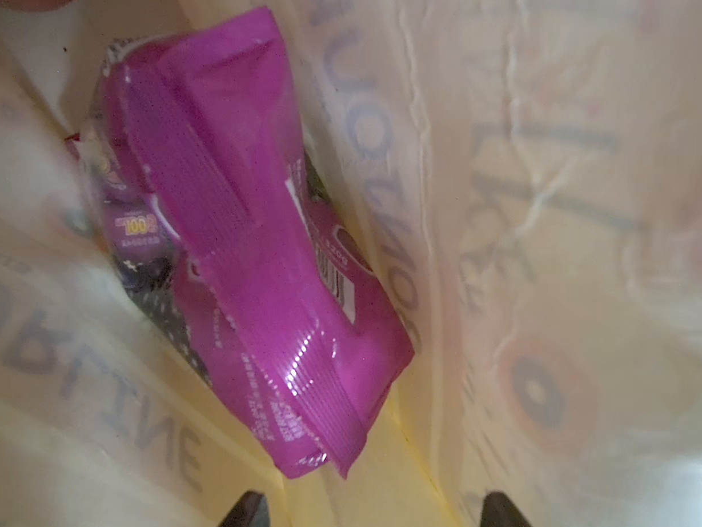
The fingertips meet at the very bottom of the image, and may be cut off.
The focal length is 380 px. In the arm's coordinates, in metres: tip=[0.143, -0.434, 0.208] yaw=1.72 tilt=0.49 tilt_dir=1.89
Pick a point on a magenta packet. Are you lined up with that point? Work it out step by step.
Magenta packet: pixel (295, 331)
Going straight down, the gripper lands at: (326, 435)
Offset right in the image ≈ -0.005 m
Offset up in the image ≈ 0.033 m
Image right, in the arm's axes = (cos(yaw), sin(yaw)) = (cos(1.72), sin(1.72)) = (-0.149, 0.989)
Image up, in the arm's axes = (-sin(yaw), cos(yaw)) = (-0.989, -0.149)
Move = offset right · image right + offset up · image up = -0.005 · (-0.149, 0.989) + 0.033 · (-0.989, -0.149) = (-0.032, -0.010) m
Target = tip + move = (0.143, -0.434) + (-0.032, -0.010) = (0.111, -0.444) m
Distance to move = √((-0.032)² + (-0.010)²) = 0.034 m
Lined up (within 0.02 m)? 0.034 ≥ 0.02, so no
